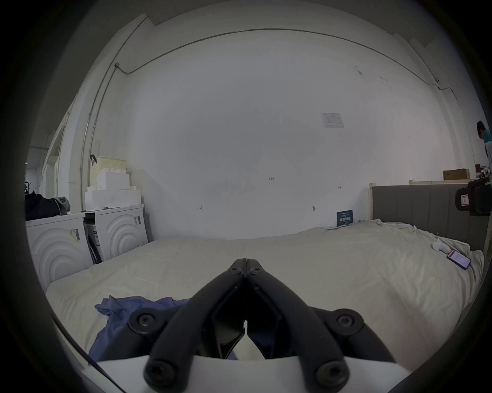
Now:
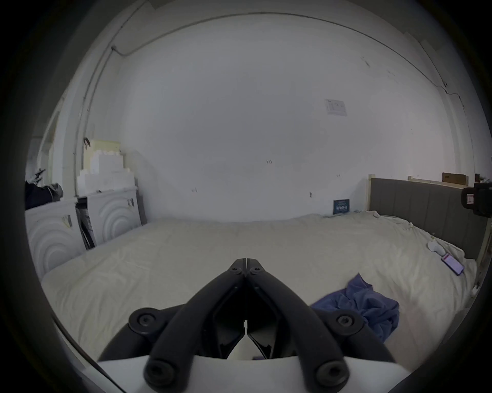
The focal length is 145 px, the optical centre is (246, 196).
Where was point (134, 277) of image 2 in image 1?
[143, 291]
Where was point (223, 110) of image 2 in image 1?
[225, 130]
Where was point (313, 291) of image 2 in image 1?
[317, 302]
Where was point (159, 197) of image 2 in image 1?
[165, 216]
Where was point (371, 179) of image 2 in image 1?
[372, 188]
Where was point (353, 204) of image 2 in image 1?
[357, 215]
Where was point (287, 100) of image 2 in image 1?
[286, 117]
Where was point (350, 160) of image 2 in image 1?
[351, 171]
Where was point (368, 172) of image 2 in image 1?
[369, 181]
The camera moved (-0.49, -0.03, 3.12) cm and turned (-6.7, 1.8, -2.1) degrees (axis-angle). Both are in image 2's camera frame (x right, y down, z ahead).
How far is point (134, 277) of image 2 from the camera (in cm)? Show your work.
Same point in image 1: (143, 291)
Lens distortion: too large to triangulate
Depth ≈ 39.8 cm
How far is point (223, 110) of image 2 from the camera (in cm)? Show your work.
Same point in image 1: (225, 130)
Lens distortion: too large to triangulate
Depth ≈ 109.7 cm
